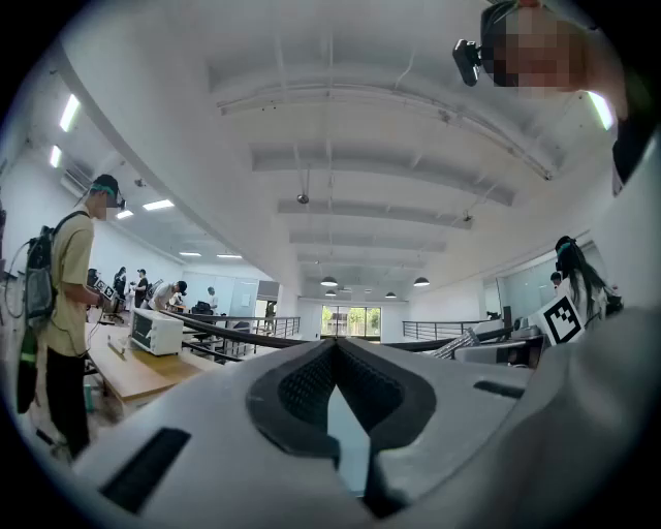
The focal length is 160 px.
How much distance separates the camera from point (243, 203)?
2.502m

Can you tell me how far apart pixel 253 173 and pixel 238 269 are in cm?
408.8

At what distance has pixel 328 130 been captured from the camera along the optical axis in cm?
206.8

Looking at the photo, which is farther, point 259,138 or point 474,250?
point 474,250

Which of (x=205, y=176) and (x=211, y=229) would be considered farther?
(x=211, y=229)

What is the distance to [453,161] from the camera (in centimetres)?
230.7

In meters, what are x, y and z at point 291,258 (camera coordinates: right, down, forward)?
(-1.559, -0.195, 5.802)

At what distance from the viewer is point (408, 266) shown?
255.40 inches

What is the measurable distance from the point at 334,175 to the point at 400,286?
656.1cm

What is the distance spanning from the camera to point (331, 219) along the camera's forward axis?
14.550ft

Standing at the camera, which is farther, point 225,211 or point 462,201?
point 462,201

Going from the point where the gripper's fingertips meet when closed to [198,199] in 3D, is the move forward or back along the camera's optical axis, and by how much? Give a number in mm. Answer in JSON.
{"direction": "forward", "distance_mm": 1400}

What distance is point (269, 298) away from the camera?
5.574 m

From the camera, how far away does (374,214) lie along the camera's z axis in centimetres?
396.1

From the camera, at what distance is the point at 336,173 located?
290.5 cm

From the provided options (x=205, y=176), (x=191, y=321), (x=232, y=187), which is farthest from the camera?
(x=232, y=187)

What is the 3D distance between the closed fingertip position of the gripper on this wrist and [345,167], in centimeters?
310.0

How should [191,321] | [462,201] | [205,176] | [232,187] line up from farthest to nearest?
[462,201] > [232,187] > [205,176] > [191,321]

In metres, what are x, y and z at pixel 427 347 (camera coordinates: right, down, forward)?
(0.783, 0.698, 1.093)

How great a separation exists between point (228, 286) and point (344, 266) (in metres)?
4.895

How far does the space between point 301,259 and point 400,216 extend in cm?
423.7

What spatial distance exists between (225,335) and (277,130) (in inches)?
115.17

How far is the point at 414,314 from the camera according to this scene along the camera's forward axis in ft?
23.041

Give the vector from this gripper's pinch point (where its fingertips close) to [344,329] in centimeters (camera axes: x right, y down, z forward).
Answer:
(52.7, 297.1, 679.4)

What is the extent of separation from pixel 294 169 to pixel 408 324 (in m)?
7.854

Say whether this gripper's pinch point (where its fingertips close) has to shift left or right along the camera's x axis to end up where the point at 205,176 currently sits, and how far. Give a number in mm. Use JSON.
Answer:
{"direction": "left", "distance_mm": 1648}

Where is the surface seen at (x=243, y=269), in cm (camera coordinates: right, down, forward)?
(-344.3, 20.1, 551.5)
